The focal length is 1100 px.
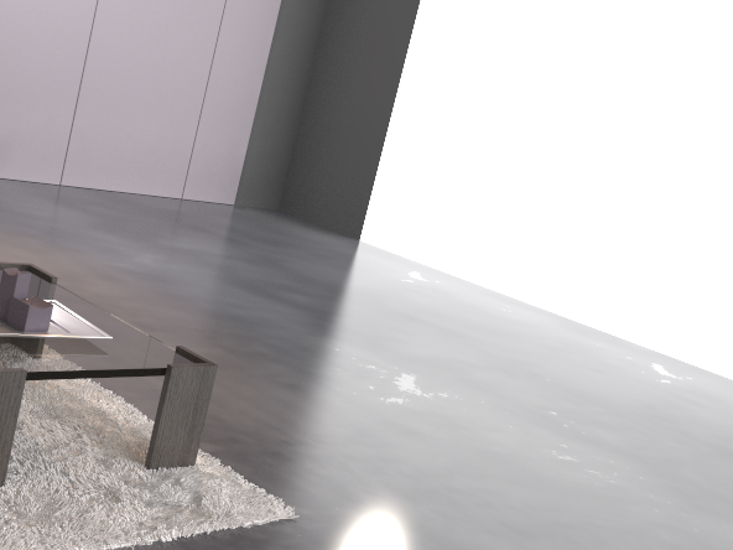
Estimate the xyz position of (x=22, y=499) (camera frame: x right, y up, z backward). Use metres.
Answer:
(-0.74, -0.48, -2.31)

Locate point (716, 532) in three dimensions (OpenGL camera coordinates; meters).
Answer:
(1.05, -0.78, -3.39)

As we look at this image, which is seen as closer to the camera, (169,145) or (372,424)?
(372,424)

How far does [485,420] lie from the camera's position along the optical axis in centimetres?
396

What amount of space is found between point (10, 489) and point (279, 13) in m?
5.91

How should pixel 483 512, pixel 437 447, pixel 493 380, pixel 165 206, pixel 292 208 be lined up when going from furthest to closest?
pixel 292 208, pixel 165 206, pixel 493 380, pixel 437 447, pixel 483 512

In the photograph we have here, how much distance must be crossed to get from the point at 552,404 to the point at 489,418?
0.54m

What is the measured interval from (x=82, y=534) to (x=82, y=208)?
13.8 feet

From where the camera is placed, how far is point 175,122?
7.35m

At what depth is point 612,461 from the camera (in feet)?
12.7

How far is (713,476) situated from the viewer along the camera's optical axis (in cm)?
401

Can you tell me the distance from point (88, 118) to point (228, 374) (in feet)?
12.0

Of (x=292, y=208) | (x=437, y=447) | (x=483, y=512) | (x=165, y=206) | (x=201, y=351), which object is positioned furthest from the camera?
(x=292, y=208)

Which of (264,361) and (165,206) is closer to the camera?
(264,361)

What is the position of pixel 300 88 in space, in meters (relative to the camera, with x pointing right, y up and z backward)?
(-0.50, 1.39, -8.14)

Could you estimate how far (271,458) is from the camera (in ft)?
9.85

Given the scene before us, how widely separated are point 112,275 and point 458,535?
95.1 inches

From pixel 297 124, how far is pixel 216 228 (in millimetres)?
1790

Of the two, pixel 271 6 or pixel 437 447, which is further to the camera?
pixel 271 6

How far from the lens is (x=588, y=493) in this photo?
3435mm

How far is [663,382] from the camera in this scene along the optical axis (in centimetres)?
549

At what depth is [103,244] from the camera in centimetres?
533

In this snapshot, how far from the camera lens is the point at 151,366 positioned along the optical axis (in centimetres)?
262
